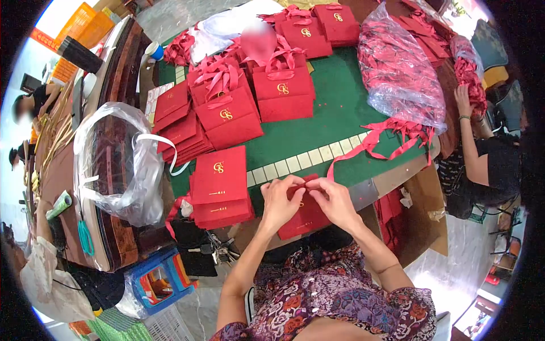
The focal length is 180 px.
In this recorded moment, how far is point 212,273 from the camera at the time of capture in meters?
0.455

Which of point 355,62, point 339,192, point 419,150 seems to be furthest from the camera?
point 355,62

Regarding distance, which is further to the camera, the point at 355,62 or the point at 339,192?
the point at 355,62

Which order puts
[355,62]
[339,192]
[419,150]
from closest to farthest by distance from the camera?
[339,192] < [419,150] < [355,62]

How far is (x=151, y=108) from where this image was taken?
53.5 cm

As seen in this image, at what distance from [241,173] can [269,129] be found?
147mm

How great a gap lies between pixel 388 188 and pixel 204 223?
20.15 inches

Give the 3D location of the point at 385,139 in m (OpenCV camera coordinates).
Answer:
(0.346, -0.084, 0.411)

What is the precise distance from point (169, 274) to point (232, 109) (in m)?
0.913

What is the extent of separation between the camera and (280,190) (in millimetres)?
354

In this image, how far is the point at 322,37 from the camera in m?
0.413

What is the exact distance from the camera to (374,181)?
412mm

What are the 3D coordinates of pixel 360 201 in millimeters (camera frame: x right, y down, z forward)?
(259, 86, 419)

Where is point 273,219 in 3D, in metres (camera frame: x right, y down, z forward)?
(0.016, 0.100, 0.337)

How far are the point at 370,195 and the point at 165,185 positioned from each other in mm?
620

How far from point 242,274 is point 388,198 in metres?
0.753

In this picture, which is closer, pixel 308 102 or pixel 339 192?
pixel 339 192

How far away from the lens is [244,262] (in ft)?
1.110

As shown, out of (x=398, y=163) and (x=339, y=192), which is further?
(x=398, y=163)

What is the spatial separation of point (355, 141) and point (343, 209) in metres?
0.220

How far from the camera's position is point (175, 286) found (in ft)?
2.404

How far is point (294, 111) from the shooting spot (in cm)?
44.2

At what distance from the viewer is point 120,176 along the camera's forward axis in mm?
359
